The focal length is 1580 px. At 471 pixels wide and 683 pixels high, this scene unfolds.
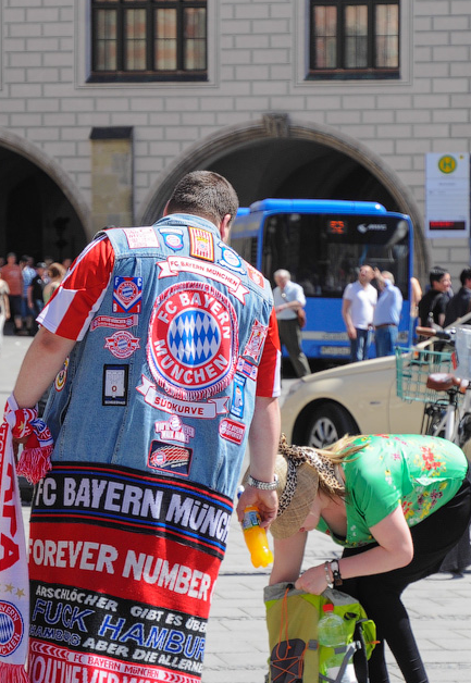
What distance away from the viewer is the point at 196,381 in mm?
4330

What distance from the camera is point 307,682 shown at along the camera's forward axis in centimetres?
481

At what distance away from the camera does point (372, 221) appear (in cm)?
2694

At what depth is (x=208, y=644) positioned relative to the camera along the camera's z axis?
638 cm

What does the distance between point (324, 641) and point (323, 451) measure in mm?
573

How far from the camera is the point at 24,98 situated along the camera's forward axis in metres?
33.8

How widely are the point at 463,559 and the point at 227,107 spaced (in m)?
28.2

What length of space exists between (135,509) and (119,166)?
29.6 m

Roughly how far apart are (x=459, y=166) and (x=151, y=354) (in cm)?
1702

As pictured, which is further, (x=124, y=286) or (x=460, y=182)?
(x=460, y=182)

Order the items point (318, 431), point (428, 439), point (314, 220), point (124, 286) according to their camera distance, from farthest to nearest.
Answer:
point (314, 220) → point (318, 431) → point (428, 439) → point (124, 286)

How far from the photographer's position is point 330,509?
15.5 ft

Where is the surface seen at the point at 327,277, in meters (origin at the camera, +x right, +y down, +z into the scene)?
(1.54, -1.06, 26.40)

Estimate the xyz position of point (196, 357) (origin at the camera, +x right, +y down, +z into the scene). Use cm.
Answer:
(-11, 4, 433)

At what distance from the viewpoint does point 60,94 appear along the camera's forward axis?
33.7 m

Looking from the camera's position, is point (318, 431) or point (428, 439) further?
point (318, 431)

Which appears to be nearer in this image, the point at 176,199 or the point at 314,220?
the point at 176,199

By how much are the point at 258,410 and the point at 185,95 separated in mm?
29243

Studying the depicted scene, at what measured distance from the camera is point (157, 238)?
14.3 ft

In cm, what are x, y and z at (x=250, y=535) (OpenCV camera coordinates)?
(4, 55, 455)

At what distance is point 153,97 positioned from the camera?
3333cm

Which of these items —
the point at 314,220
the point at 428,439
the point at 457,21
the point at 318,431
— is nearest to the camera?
the point at 428,439

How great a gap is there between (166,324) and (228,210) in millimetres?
455
